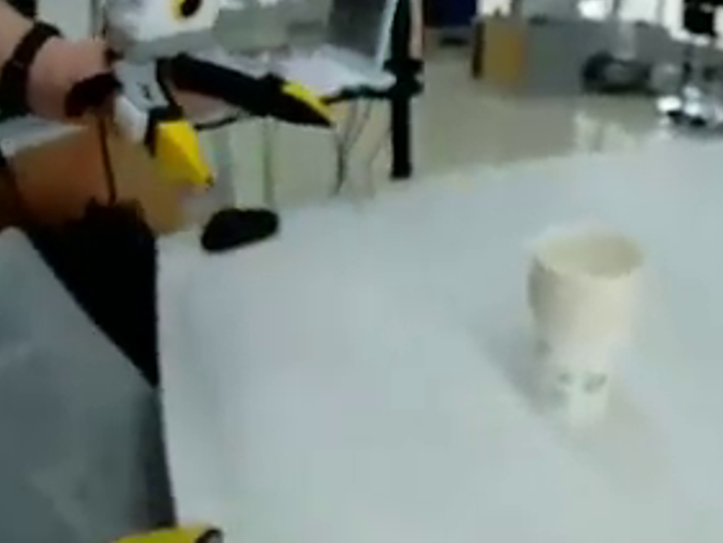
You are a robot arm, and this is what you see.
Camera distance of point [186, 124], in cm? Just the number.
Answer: 34.0
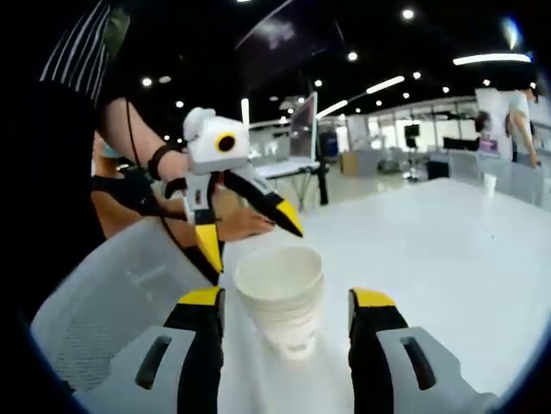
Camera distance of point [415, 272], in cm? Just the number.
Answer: 23.4
